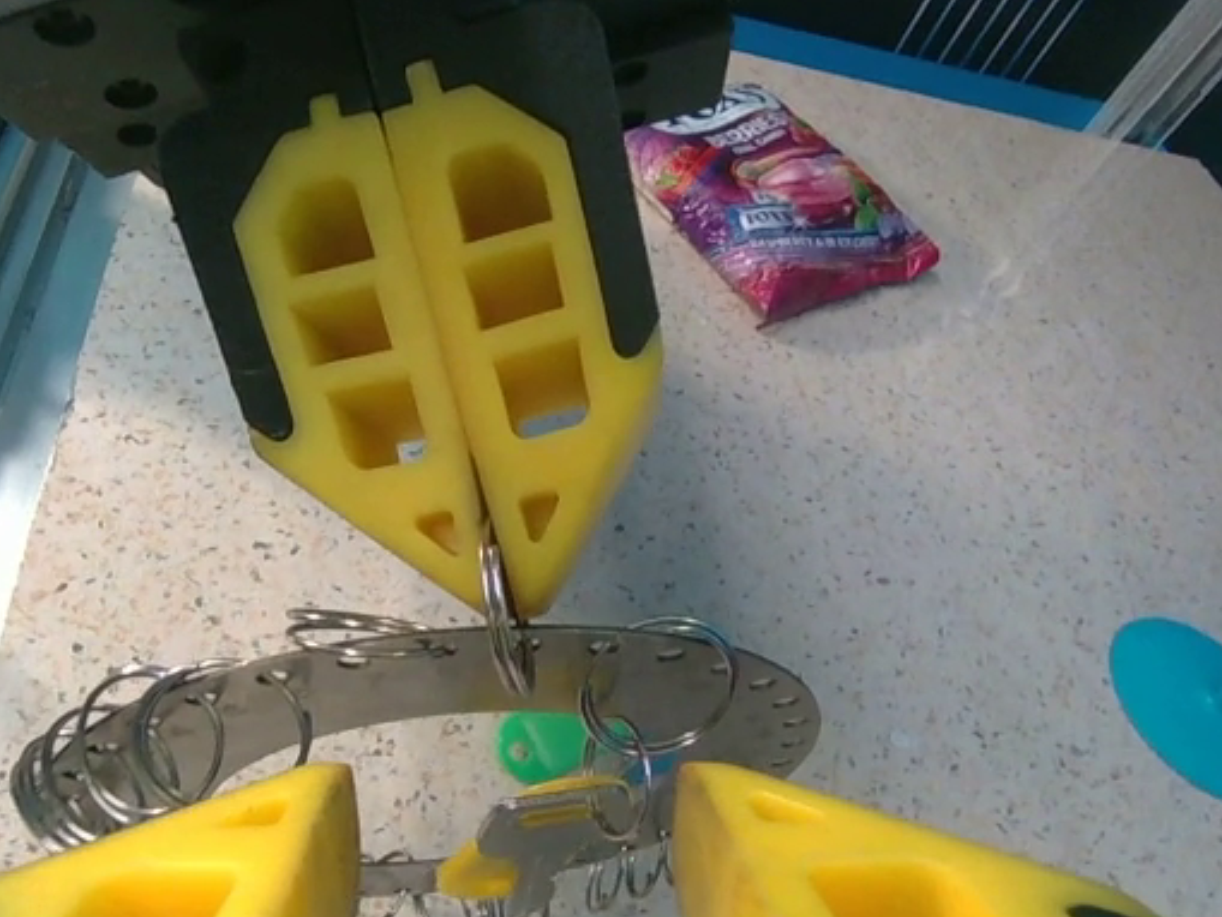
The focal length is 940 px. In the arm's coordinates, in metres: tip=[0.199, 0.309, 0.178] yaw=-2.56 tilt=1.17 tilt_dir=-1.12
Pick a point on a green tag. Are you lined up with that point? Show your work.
Green tag: pixel (546, 745)
Going straight down, the gripper lands: below the image
Error right in the image ≈ 0.057 m
Error up in the image ≈ 0.080 m
Image right, in the arm's axes = (cos(yaw), sin(yaw)) = (cos(-2.56), sin(-2.56)) = (-0.836, -0.549)
Image up, in the arm's axes = (-sin(yaw), cos(yaw)) = (0.549, -0.836)
Move = error right × image right + error up × image up = 0.057 × (-0.836, -0.549) + 0.080 × (0.549, -0.836) = (-0.004, -0.098) m
Target = tip + move = (0.199, 0.309) + (-0.004, -0.098) = (0.195, 0.211) m
Distance to move = √((-0.004)² + (-0.098)²) = 0.098 m
Lined up (within 0.02 m)? 0.098 ≥ 0.02, so no
